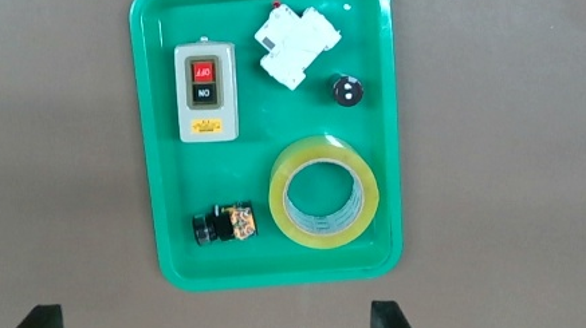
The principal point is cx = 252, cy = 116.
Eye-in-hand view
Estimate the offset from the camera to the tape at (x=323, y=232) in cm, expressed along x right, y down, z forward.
(7.4, 11.9, 53.7)

